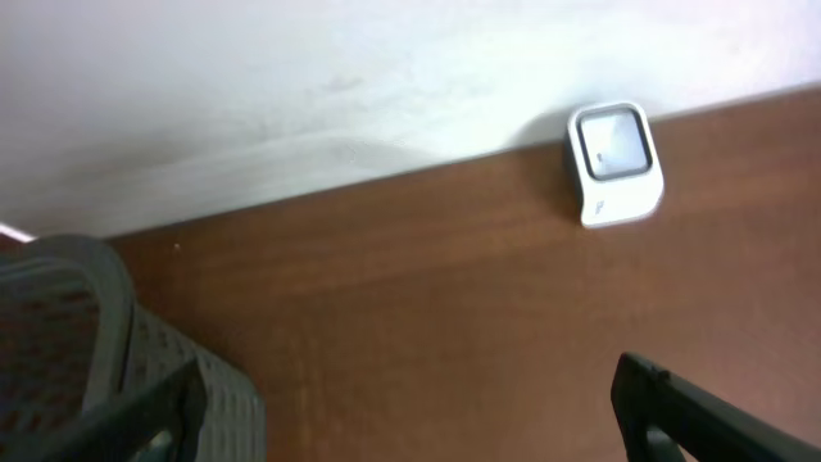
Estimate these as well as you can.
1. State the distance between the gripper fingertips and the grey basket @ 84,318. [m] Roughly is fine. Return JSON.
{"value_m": 0.34}
